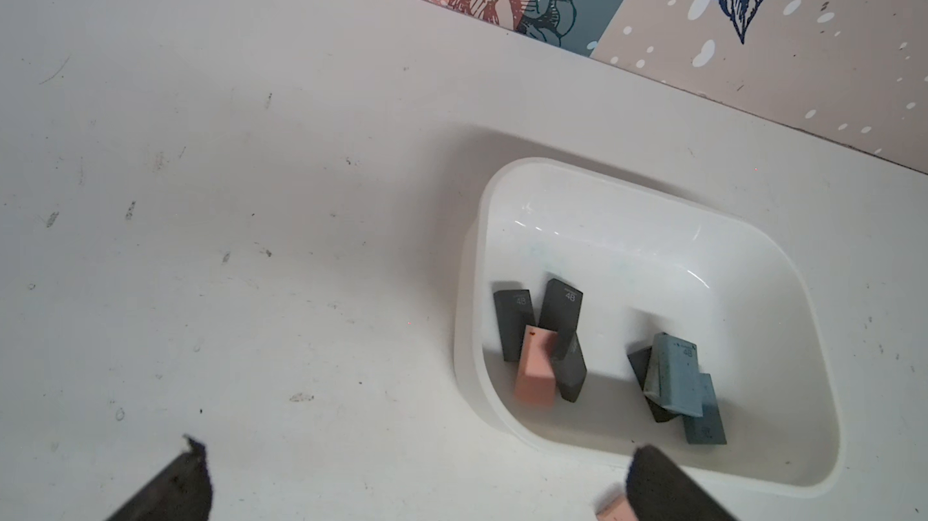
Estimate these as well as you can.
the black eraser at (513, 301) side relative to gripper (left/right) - right
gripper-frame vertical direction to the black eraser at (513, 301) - down
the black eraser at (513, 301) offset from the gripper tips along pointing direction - 181 mm
